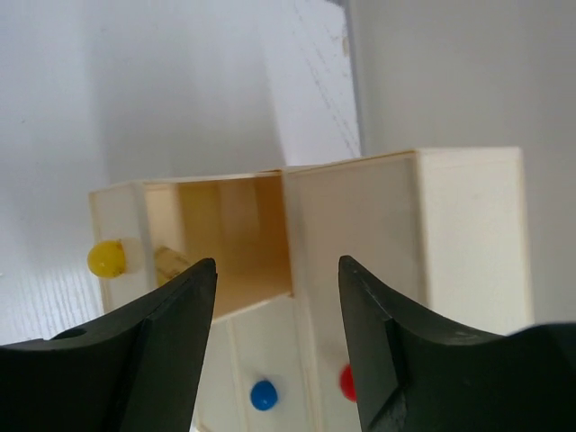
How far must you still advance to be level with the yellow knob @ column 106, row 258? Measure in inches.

0.6 in.

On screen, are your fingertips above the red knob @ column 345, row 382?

Yes.

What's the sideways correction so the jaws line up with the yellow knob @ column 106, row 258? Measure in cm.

8.3 cm left.

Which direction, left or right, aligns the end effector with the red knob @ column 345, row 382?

Right.

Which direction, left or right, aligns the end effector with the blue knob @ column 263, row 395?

Left.

